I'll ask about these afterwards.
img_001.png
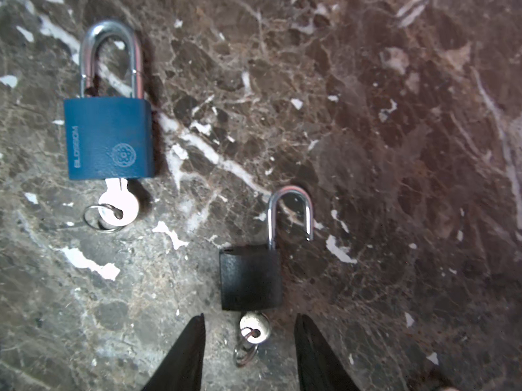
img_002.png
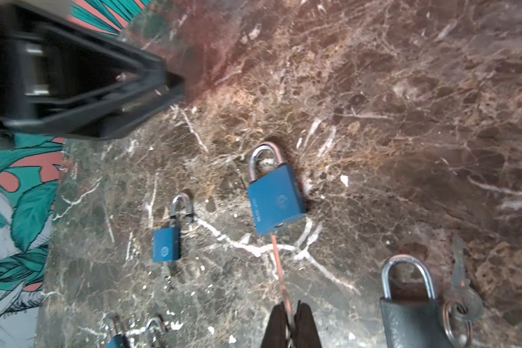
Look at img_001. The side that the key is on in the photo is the left.
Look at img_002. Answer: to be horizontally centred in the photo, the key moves left.
